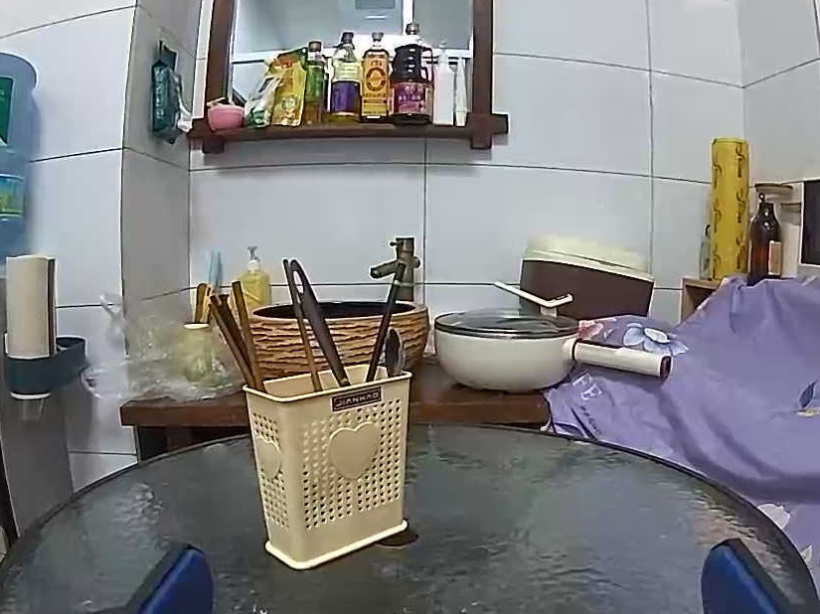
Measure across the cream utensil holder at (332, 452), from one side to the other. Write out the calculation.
Physical size ≈ 14.0 cm
Opposite edges: (258, 477), (405, 457)
Size in pixels = sqrt((405 - 258)^2 + (477 - 457)^2) = 148 px
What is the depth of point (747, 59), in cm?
144.9
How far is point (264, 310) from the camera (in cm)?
129.3
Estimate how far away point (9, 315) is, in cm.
82.2
